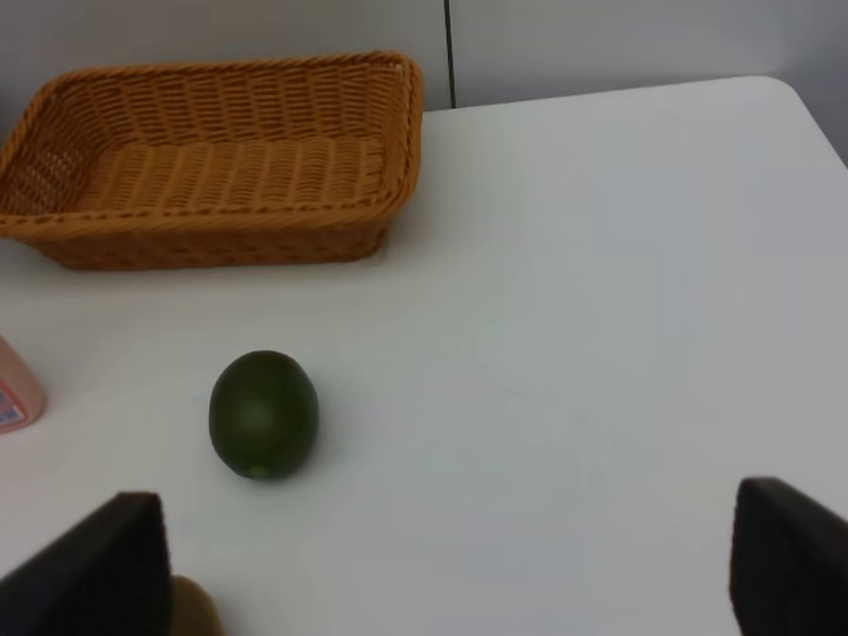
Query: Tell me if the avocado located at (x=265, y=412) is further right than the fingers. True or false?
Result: False.
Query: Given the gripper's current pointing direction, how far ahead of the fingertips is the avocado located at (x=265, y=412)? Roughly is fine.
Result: Still 10 in.
